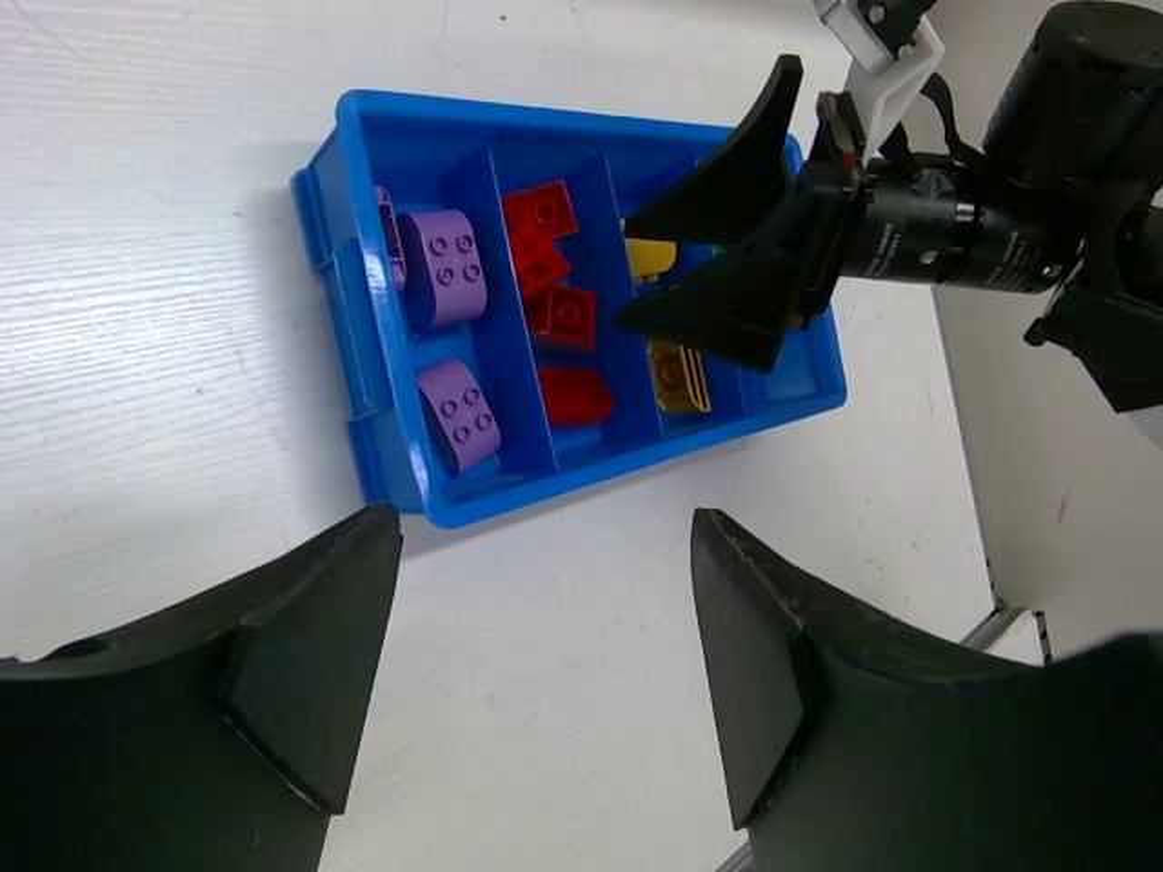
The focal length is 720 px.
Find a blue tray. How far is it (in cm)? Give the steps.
Location: (442, 153)
Endpoints: (528, 108), (614, 476)
Apparent span = √((614 − 528)² + (476 − 108)²) = 378 px
Actual span ≈ 19.6 cm
Distance = focal length × actual span / apparent span = 720 × 19.6 / 378 = 37.3 cm
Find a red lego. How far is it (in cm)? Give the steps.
Location: (578, 400)
Endpoints: (576, 369), (576, 426)
Apparent span = 426 − 369 = 57 px
Actual span ≈ 3.5 cm
Distance = focal length × actual span / apparent span = 720 × 3.5 / 57 = 44.2 cm
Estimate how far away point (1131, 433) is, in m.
0.764
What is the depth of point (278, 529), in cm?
35.8
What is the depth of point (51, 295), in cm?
30.9
